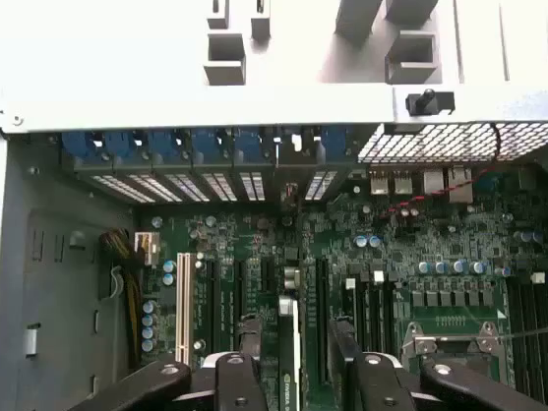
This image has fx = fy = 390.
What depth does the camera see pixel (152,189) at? 241 millimetres
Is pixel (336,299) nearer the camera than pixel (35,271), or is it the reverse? pixel (35,271)
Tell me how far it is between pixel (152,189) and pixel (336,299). 152 millimetres
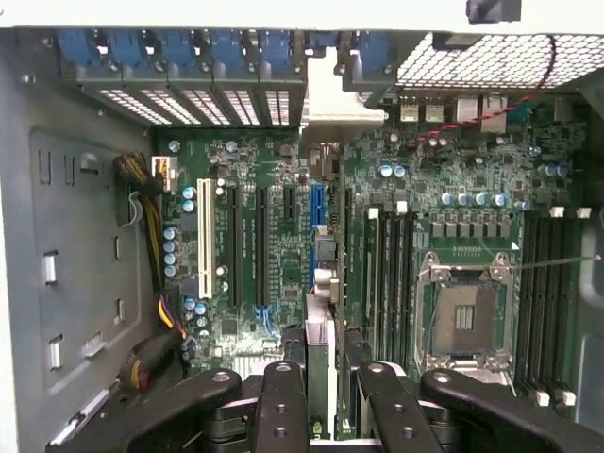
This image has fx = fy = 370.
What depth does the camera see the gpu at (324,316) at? 145 millimetres
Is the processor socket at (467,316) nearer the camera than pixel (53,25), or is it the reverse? pixel (53,25)
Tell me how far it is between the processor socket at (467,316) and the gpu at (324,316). 187 millimetres
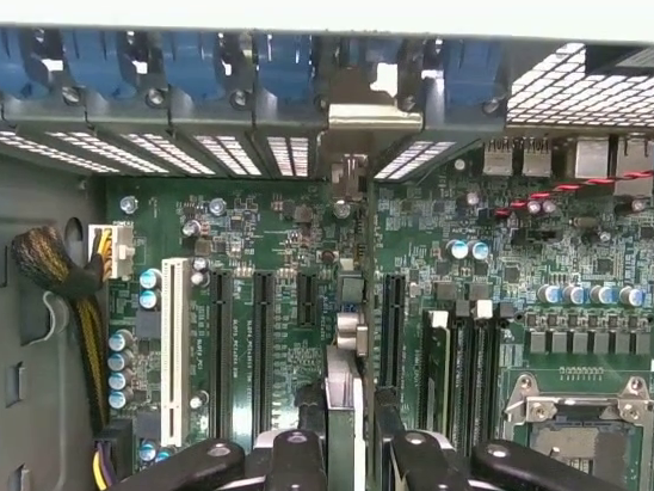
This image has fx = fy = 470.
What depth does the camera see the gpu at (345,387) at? 136 millimetres
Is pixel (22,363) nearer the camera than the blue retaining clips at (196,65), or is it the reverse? the blue retaining clips at (196,65)
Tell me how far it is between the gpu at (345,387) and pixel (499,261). 122 millimetres
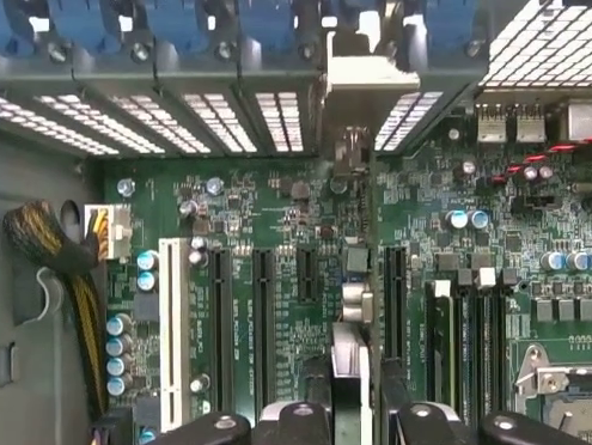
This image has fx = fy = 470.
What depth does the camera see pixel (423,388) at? 213 millimetres
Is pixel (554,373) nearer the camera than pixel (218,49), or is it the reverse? pixel (218,49)
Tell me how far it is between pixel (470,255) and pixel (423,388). 66 millimetres
